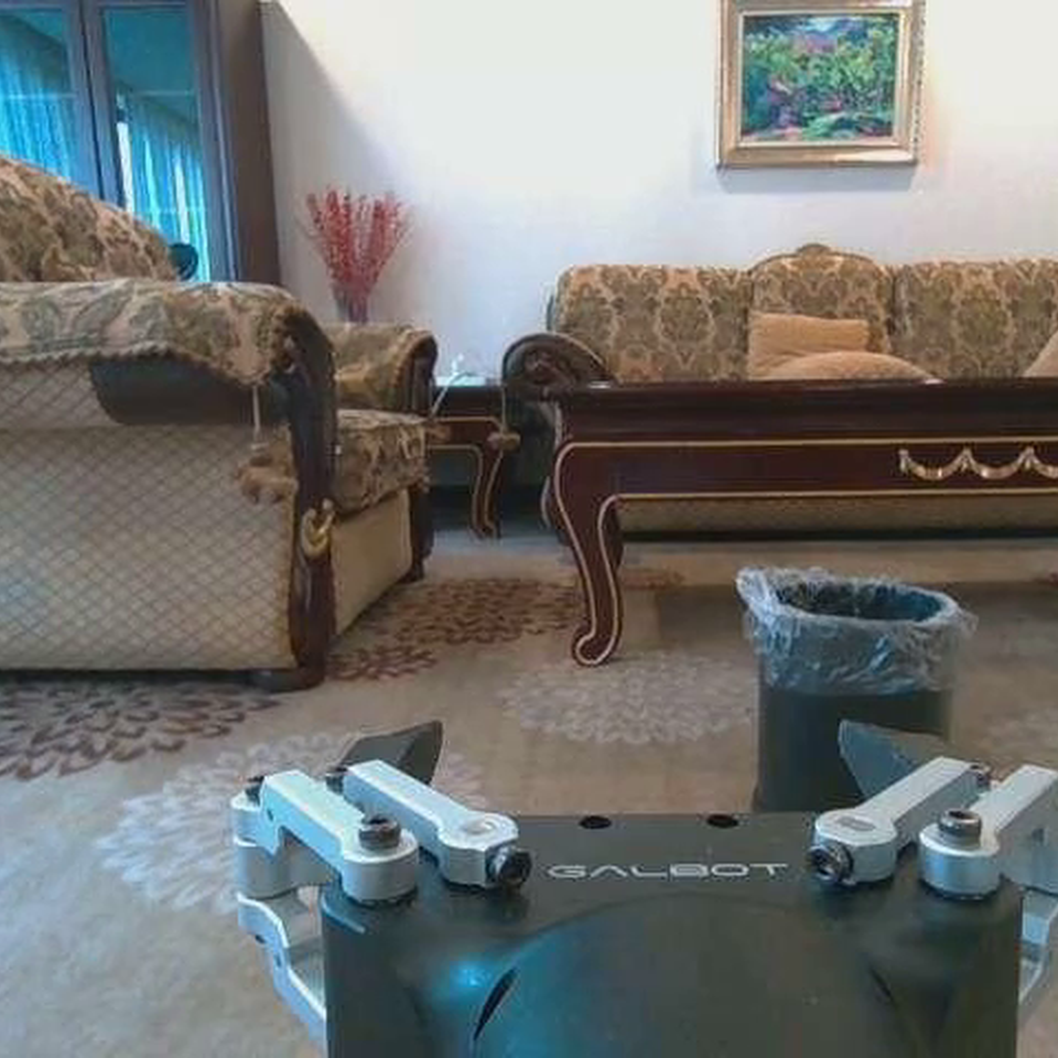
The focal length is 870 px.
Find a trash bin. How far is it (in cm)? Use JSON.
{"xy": [847, 649], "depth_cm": 90.3}
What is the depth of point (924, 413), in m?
1.510
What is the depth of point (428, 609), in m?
2.035
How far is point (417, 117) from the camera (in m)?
3.468
